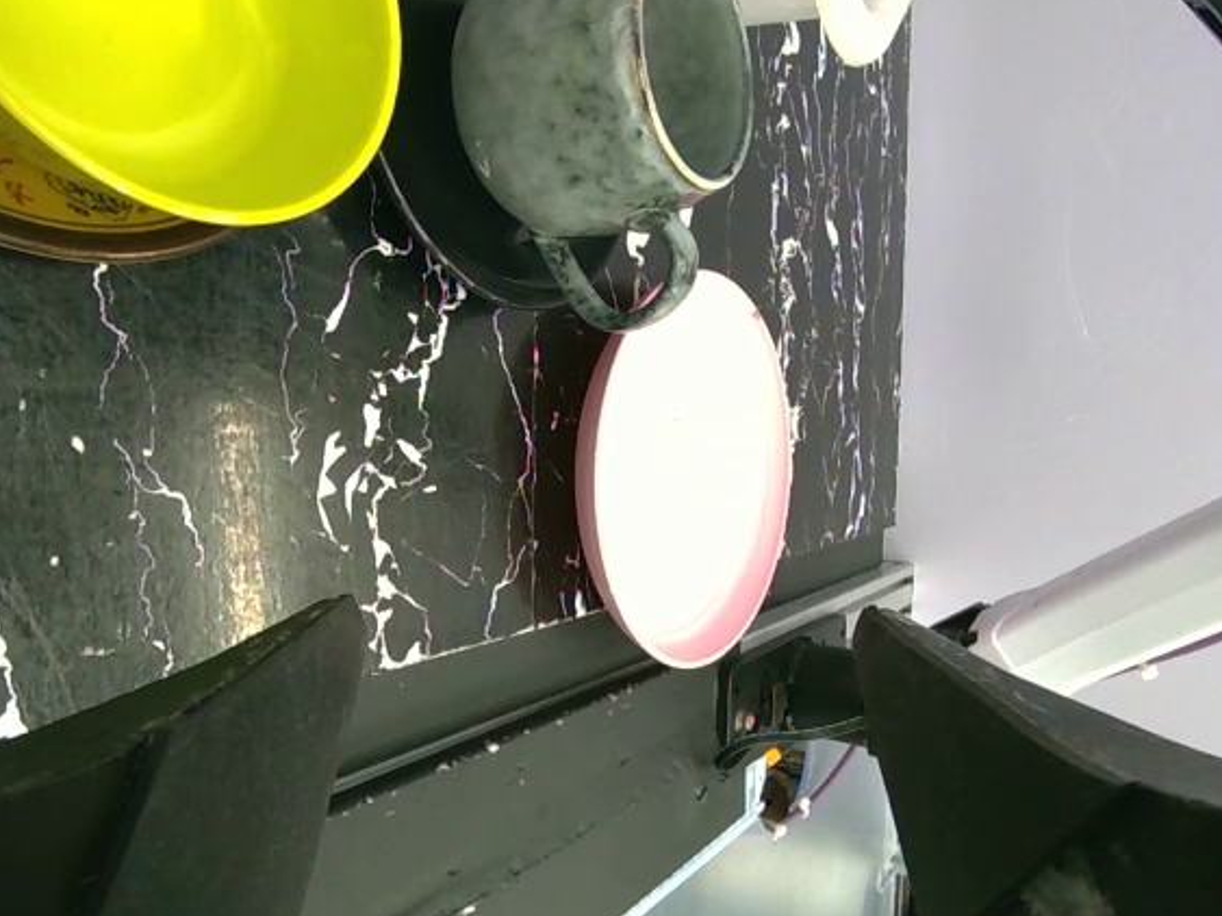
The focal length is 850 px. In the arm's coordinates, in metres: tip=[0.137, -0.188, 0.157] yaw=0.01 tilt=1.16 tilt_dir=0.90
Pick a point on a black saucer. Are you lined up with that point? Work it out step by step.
Black saucer: at (437, 229)
Where the gripper would land if lowered straight down: (168, 558)
Offset right in the image ≈ 0.084 m
Offset up in the image ≈ 0.106 m
Image right, in the arm's axes = (cos(yaw), sin(yaw)) = (cos(0.01), sin(0.01)) = (1.000, 0.010)
Image up, in the arm's axes = (-sin(yaw), cos(yaw)) = (-0.010, 1.000)
Move = offset right × image right + offset up × image up = 0.084 × (1.000, 0.010) + 0.106 × (-0.010, 1.000) = (0.083, 0.107) m
Goal = tip + move = (0.137, -0.188) + (0.083, 0.107) = (0.220, -0.081) m
Length of the move = √(0.083² + 0.107²) = 0.135 m
Lined up (within 0.02 m)? 0.135 ≥ 0.02, so no
